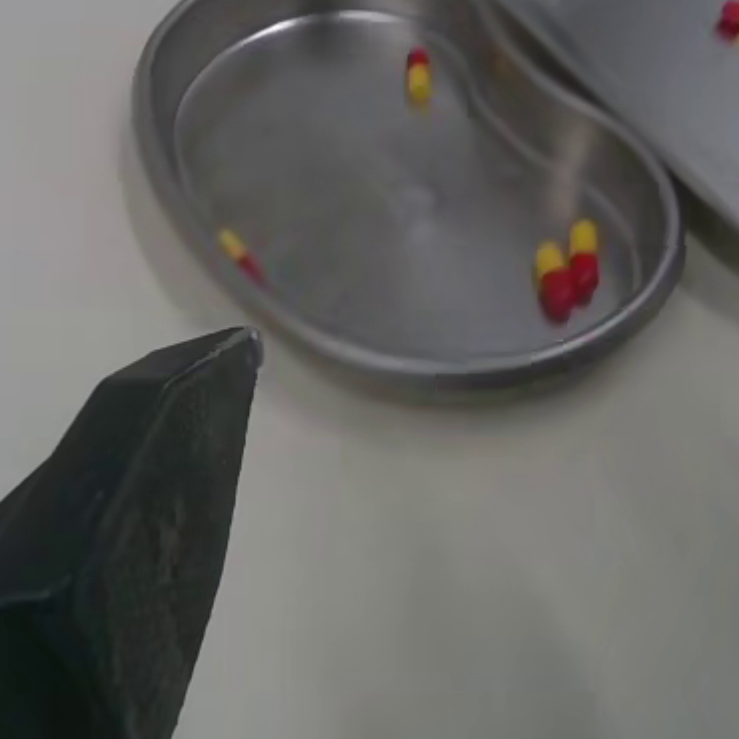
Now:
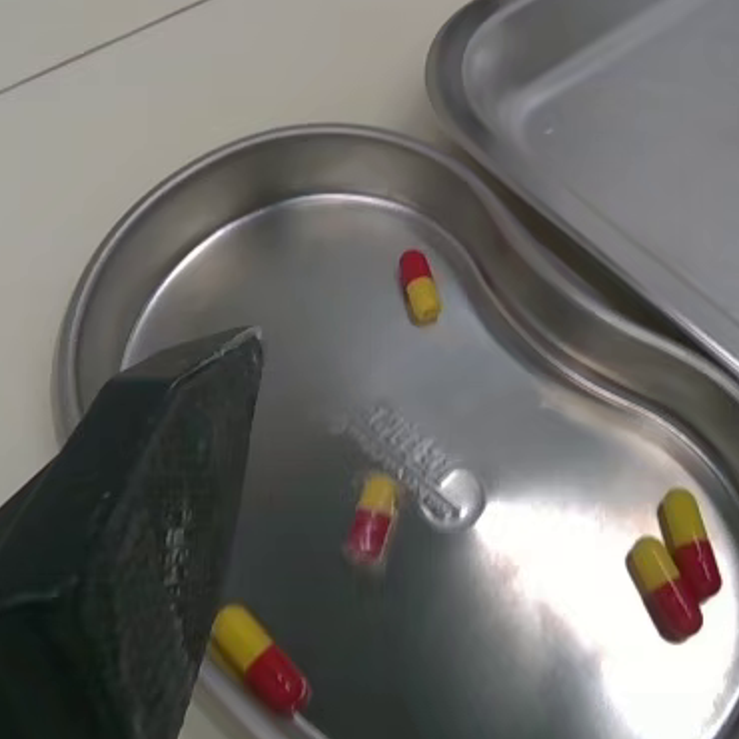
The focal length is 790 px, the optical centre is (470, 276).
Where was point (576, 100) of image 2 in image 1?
out of view
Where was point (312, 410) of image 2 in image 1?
[317, 143]
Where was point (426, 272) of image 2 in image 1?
[426, 67]
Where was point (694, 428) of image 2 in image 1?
[610, 192]
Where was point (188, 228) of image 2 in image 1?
[251, 11]
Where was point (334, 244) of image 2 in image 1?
[360, 43]
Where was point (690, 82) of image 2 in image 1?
out of view
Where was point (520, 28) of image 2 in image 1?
out of view
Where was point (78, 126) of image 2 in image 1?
out of view
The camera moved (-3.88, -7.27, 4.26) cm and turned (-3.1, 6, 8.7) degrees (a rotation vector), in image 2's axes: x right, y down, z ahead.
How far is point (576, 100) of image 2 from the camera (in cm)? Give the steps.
Same point in image 1: out of view, so can't triangulate
Depth: about 24.2 cm
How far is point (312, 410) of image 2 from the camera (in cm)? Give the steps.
Same point in image 1: (317, 143)
Lens distortion: small
With the camera's turn undone = (317, 143) rotated by (3.1, -6, -8.7) degrees = (205, 127)
Shift in y = 127 - 410 = -283 px
Pixels from centre = 127 - 276 = -149 px
Depth = (focal length * move down - pixels from centre * move ahead) / shift = (790 * (-7.27) - (-149) * 4.26) / (-283) = (-5743.3 - (-634.74)) / (-283) = -5108.56 / (-283) = 18.1 cm
